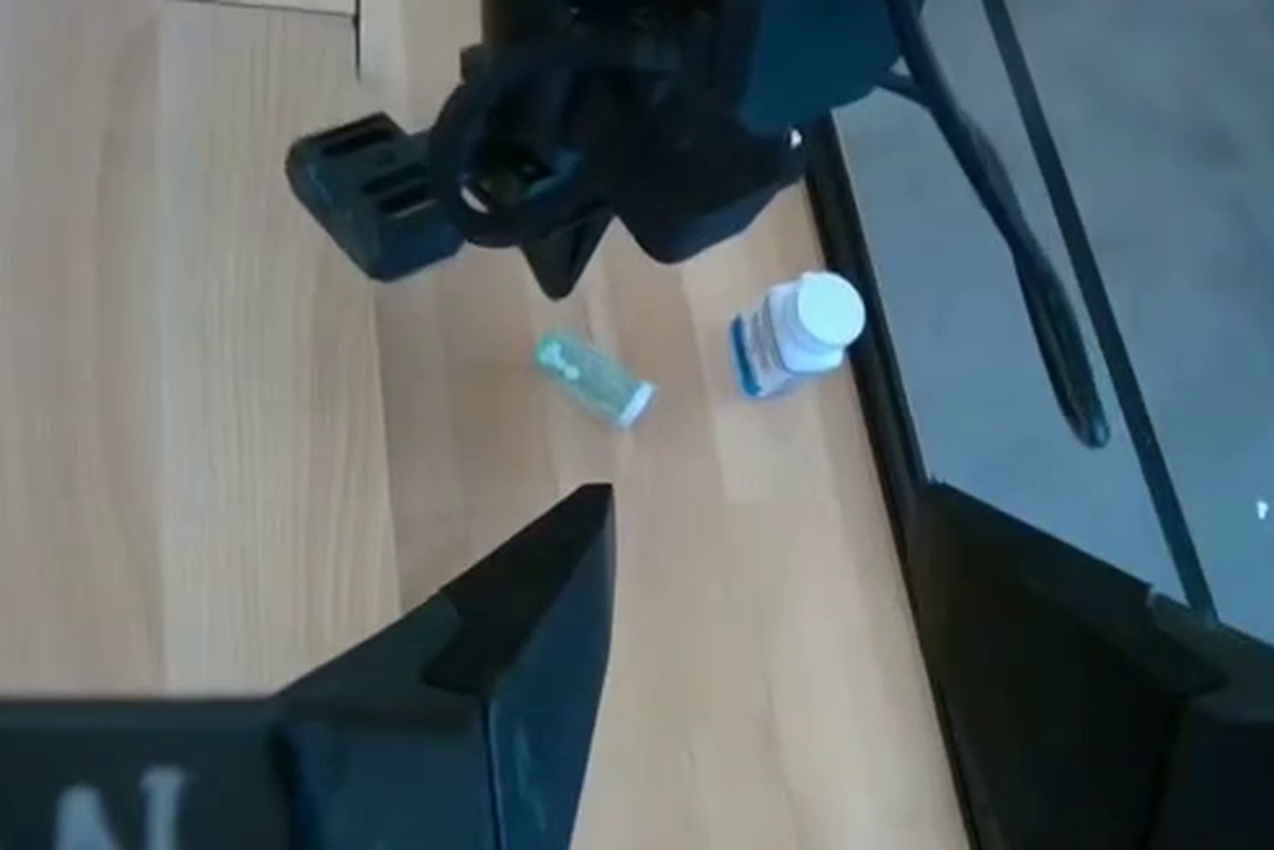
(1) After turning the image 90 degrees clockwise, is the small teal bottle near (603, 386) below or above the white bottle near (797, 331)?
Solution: above
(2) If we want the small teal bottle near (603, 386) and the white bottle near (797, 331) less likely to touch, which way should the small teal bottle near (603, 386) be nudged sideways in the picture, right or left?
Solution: left
